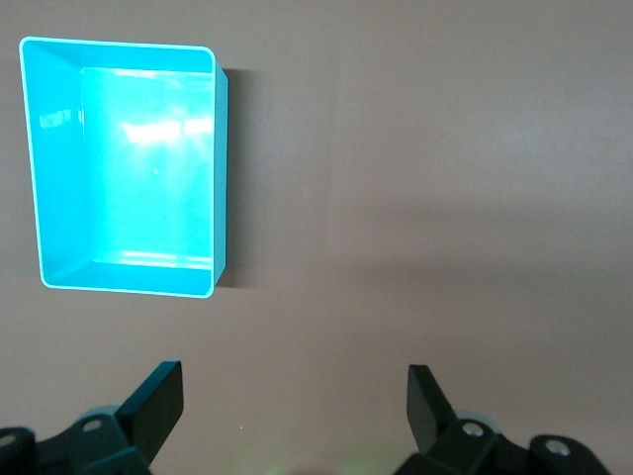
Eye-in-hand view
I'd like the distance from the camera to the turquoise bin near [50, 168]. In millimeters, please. The depth is 527mm.
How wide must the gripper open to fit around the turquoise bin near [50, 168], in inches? Probably around 10in.
